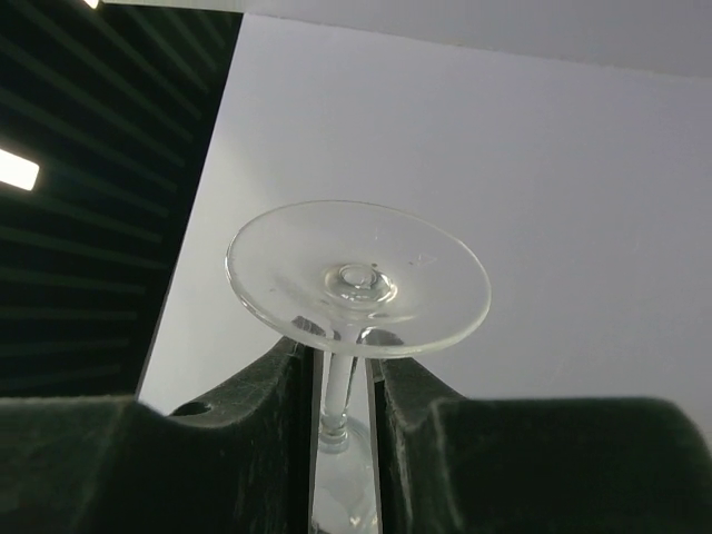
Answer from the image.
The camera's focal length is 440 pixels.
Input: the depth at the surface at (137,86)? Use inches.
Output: 81.3 in
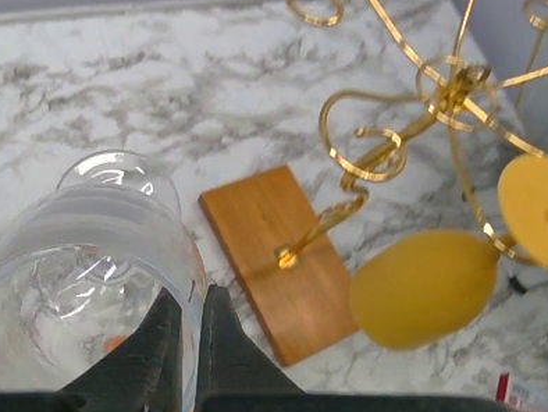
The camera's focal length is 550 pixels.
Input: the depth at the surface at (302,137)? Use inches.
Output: 28.5 in
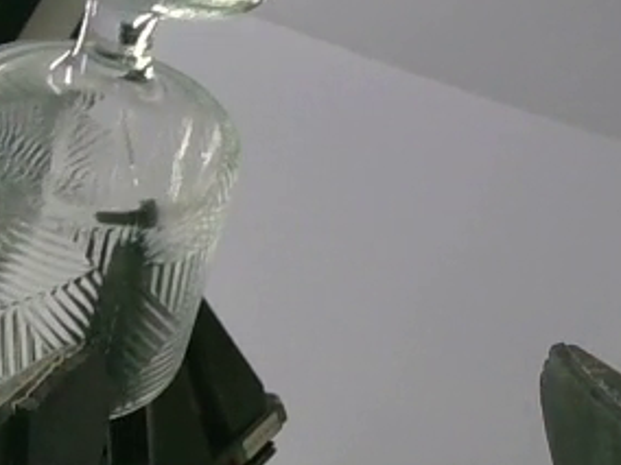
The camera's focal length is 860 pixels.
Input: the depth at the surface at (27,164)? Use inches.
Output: 7.0 in
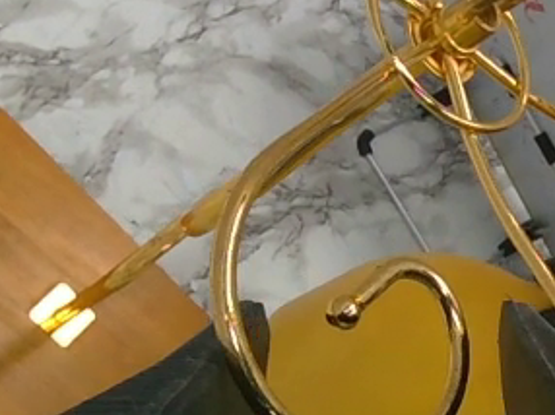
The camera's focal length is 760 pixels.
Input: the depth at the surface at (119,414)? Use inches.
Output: 3.7 in
